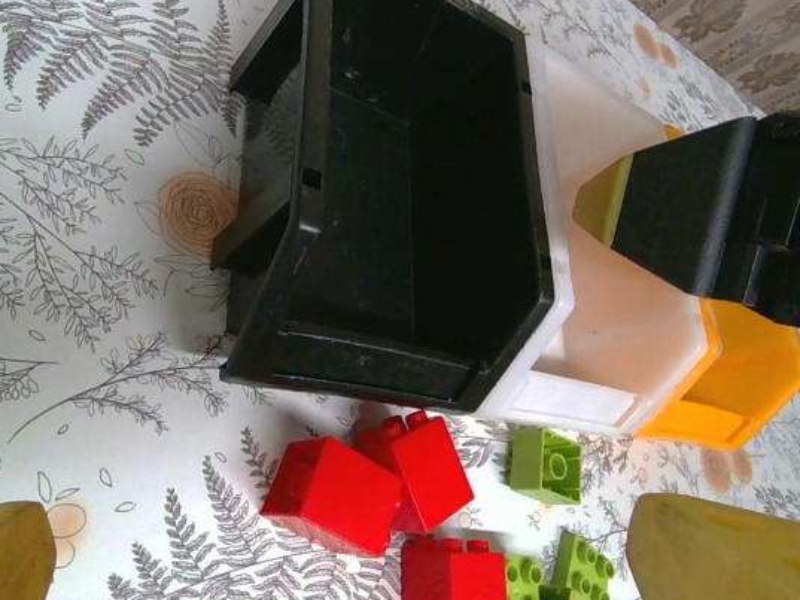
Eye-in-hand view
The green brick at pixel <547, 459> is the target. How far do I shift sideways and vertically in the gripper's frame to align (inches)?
Go 4 inches right and 5 inches down.

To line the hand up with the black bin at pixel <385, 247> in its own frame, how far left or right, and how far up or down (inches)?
It's 1 inch right and 1 inch down.

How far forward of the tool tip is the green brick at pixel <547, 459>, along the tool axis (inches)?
That'd be 6 inches.

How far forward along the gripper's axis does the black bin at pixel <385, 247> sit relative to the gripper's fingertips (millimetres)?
211 millimetres along the approach axis.

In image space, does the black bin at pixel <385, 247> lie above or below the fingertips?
The black bin at pixel <385, 247> appears above the fingertips in the image.

